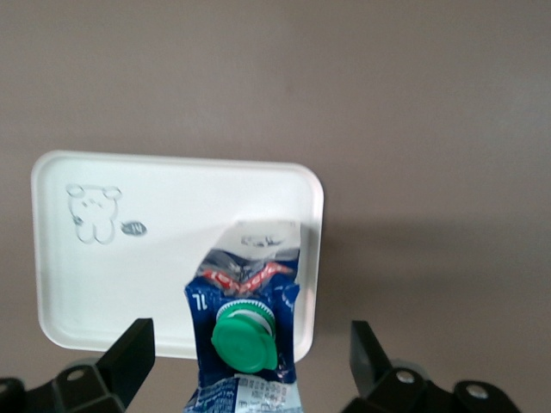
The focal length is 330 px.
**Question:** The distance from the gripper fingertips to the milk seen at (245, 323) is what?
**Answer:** 0.6 centimeters

